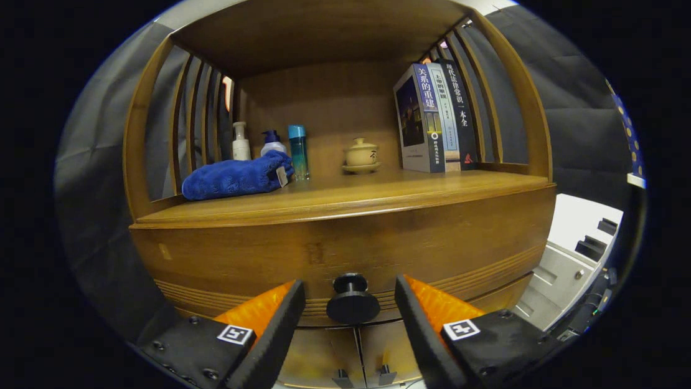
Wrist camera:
How far is the spot at pixel (228, 79) from me, looking through this camera? No need to be exact.

About 450 mm

How far does the spot at pixel (271, 307) lie from the point of view of this shot? No need to be exact.

About 100 mm

am i right that the spot at pixel (441, 223) is further from camera than the spot at pixel (460, 93)
Reply YES or NO.

NO

Estimate how far from the lens the spot at pixel (415, 197) is. No need to be exact.

About 171 mm

Estimate the distance between the camera and the spot at pixel (464, 217). No need to be exact.

About 171 mm

Work out how far the spot at pixel (484, 176) is from the camera's viewpoint. No need to be exact.

About 255 mm

How far do you reckon the spot at pixel (484, 176) is from the spot at pixel (271, 307)? No need to be exact.

About 317 mm

Compute the norm of the vector from the spot at pixel (464, 217) to the spot at pixel (415, 197). No need to be exact.

About 57 mm

